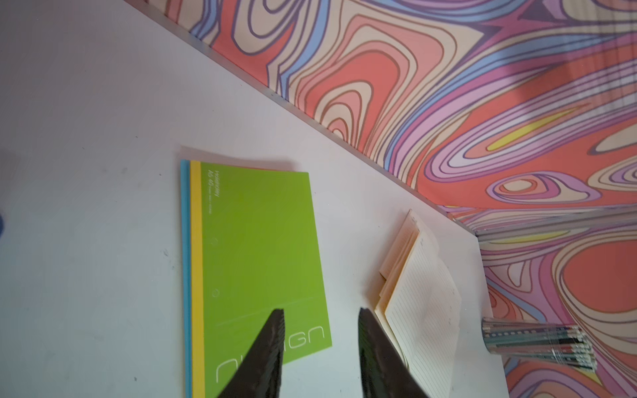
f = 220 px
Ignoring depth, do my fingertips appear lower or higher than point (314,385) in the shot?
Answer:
Higher.
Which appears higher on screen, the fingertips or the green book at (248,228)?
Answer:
The green book at (248,228).
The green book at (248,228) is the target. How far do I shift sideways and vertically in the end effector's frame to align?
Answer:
Left by 0.080 m, down by 0.056 m.
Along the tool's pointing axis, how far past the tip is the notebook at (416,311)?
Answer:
0.209 m.
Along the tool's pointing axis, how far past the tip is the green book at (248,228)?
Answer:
0.146 m.
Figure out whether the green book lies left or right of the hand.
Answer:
Left.
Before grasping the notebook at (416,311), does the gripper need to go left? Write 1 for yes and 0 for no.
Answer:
0
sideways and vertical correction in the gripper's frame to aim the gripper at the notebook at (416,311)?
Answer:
Right by 0.175 m, down by 0.269 m.
